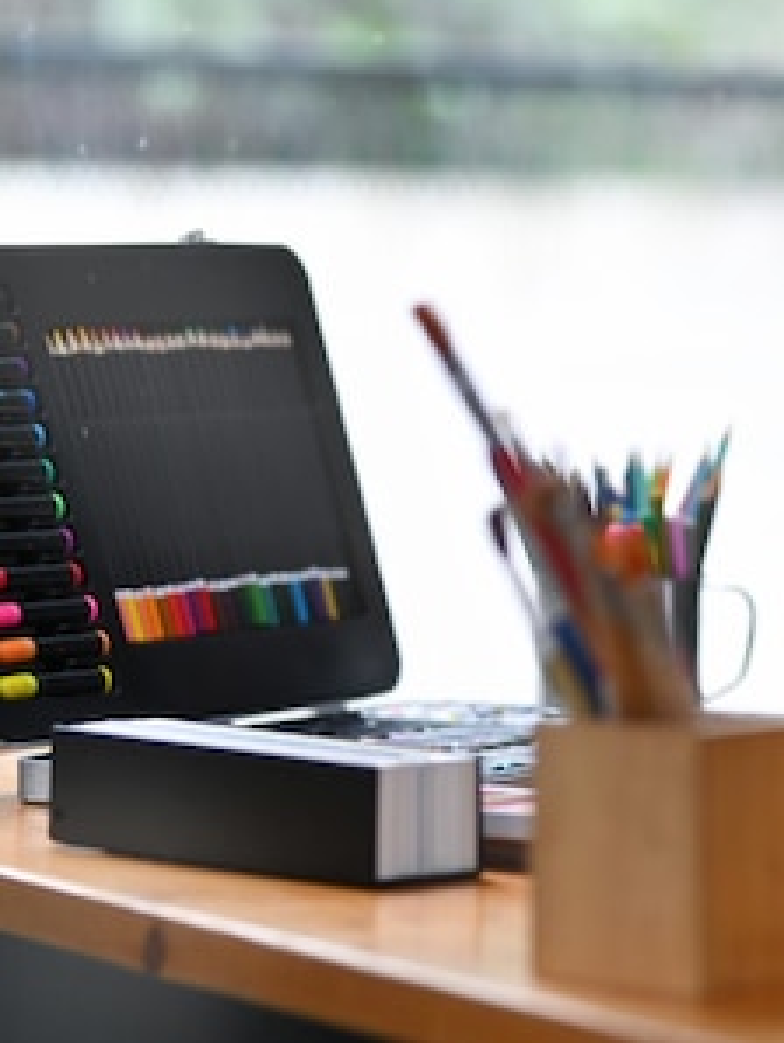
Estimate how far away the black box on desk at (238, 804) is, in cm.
242.5
